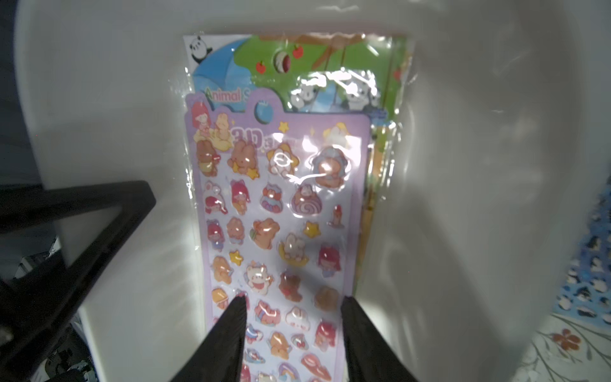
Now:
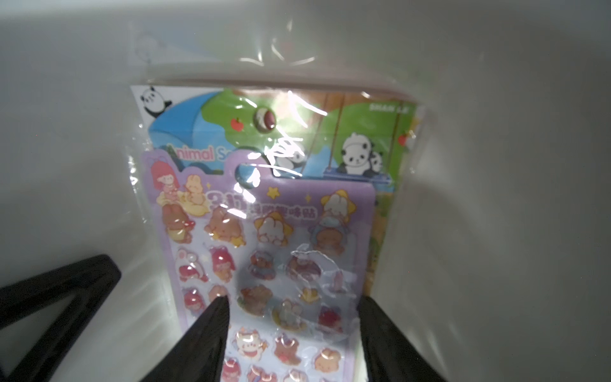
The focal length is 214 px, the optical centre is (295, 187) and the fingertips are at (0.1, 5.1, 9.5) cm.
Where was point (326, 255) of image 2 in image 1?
[326, 187]
